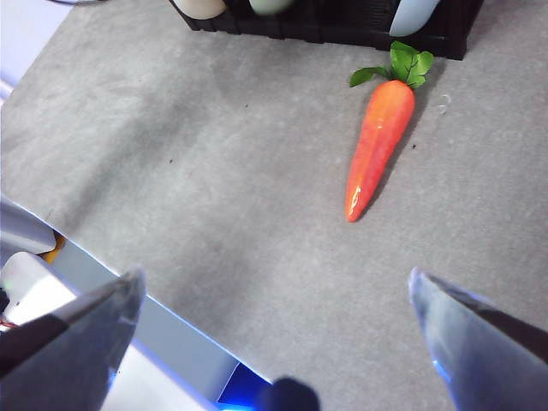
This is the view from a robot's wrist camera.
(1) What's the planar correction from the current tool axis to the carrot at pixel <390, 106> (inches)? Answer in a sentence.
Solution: It's 4.1 in right and 1.0 in up.
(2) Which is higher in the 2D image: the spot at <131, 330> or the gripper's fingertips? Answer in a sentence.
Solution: The gripper's fingertips are higher in the 2D image.
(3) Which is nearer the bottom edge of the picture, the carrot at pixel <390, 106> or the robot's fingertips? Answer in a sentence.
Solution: The robot's fingertips are nearer the bottom of the picture than the carrot at pixel <390, 106>.
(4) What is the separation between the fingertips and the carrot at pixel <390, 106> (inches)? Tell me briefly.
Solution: 11.0 in, roughly.
